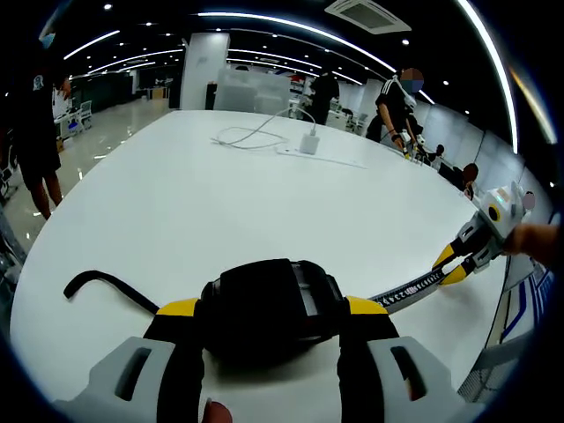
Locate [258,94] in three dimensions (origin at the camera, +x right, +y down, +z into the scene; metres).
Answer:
(-0.112, -0.697, 0.928)

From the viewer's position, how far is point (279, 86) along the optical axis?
3.065ft

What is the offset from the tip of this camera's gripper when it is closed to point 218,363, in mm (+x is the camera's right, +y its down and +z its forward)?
(-48, 56, -12)

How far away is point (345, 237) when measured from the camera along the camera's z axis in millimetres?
253

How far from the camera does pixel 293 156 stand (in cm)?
46.6

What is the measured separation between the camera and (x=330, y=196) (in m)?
0.34

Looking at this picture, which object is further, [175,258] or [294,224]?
[294,224]

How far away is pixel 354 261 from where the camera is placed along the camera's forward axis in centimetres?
22.0

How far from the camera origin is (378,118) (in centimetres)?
121.1

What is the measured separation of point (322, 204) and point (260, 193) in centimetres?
10.4

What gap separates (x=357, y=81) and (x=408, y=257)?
7153 mm

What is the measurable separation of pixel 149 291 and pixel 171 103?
5342 mm

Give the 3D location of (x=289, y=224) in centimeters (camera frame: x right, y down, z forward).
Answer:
(1.6, 1.4, 25.3)

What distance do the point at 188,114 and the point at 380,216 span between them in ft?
2.91

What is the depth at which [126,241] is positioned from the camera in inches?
6.54

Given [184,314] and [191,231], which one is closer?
[184,314]

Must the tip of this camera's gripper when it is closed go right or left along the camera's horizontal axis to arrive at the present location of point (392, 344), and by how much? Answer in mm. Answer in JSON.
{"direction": "right", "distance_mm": 44}

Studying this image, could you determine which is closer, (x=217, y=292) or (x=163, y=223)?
(x=217, y=292)

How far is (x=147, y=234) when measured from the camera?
18.3 centimetres

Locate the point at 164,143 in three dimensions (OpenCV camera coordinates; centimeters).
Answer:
(-30.1, -18.8, 40.3)

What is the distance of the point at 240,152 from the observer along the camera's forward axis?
0.42 m

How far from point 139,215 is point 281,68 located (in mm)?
6826

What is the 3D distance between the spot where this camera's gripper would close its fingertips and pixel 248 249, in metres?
0.10

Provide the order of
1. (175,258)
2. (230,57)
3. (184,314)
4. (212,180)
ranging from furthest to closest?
1. (230,57)
2. (212,180)
3. (175,258)
4. (184,314)

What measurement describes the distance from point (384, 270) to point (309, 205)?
15.4 centimetres

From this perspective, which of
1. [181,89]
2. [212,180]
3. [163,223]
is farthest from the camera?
[181,89]

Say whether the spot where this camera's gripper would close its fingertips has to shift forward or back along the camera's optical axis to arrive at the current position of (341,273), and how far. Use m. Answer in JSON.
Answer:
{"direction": "forward", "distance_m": 0.085}
